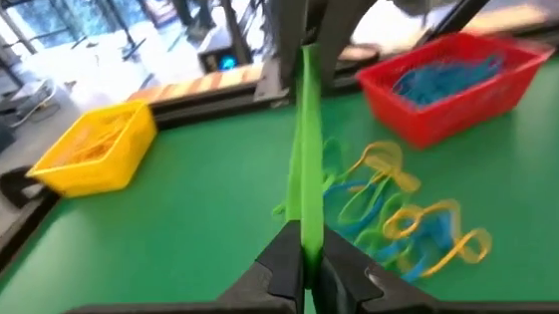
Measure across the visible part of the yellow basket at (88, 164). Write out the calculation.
Real size ≈ 16.7 cm
Edges: (60, 194), (148, 106)
Size in the image = √((148 − 60)² + (194 − 106)²) = 124 px
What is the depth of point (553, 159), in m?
0.284
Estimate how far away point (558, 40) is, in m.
0.401
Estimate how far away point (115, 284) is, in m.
0.306
